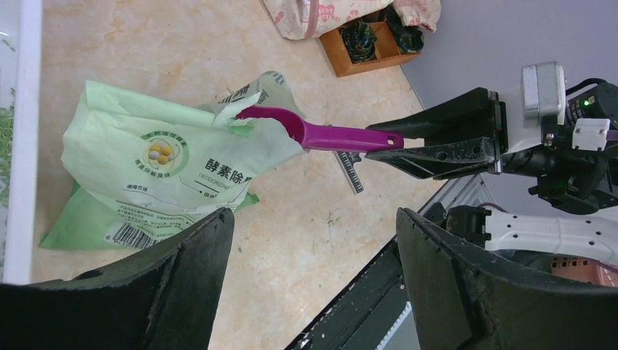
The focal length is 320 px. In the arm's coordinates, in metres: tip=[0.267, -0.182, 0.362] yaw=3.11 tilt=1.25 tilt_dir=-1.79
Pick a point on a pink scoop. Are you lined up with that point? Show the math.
Pink scoop: at (321, 138)
Spot straight below the gripper: (192, 259)
Gap right in the image ≈ 0.076 m
Gap up in the image ≈ 0.110 m
Image right, in the arm's axes = (cos(yaw), sin(yaw)) = (cos(3.11), sin(3.11)) = (-1.000, 0.032)
Image up, in the arm's axes = (-sin(yaw), cos(yaw)) = (-0.032, -1.000)
Move = gap right × image right + gap up × image up = 0.076 × (-1.000, 0.032) + 0.110 × (-0.032, -1.000) = (-0.080, -0.108) m
Target = tip + move = (0.267, -0.182) + (-0.080, -0.108) = (0.187, -0.290) m
Distance to move = √((-0.080)² + (-0.108)²) = 0.134 m
Lined up (within 0.02 m)? 0.134 ≥ 0.02, so no
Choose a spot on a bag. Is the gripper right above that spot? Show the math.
Bag: at (164, 160)
Spot straight below the gripper: (192, 259)
Gap right in the image ≈ -0.062 m
Gap up in the image ≈ 0.078 m
Image right, in the arm's axes = (cos(yaw), sin(yaw)) = (cos(3.11), sin(3.11)) = (-1.000, 0.032)
Image up, in the arm's axes = (-sin(yaw), cos(yaw)) = (-0.032, -1.000)
Move = gap right × image right + gap up × image up = -0.062 × (-1.000, 0.032) + 0.078 × (-0.032, -1.000) = (0.060, -0.080) m
Target = tip + move = (0.267, -0.182) + (0.060, -0.080) = (0.327, -0.262) m
Distance to move = √(0.060² + (-0.080)²) = 0.100 m
Lined up (within 0.02 m)? 0.100 ≥ 0.02, so no
